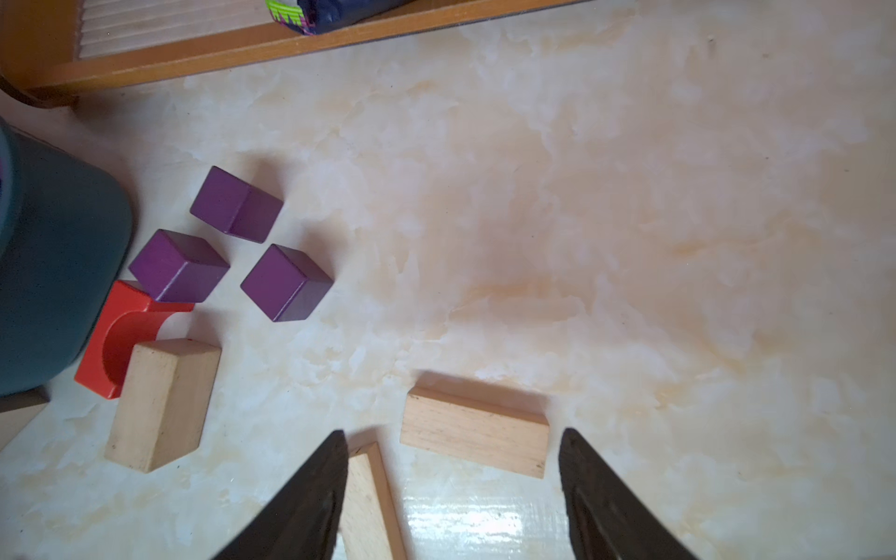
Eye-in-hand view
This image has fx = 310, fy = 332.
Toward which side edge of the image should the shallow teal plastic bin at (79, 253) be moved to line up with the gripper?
right
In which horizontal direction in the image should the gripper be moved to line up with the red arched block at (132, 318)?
left
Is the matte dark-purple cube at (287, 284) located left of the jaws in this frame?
yes
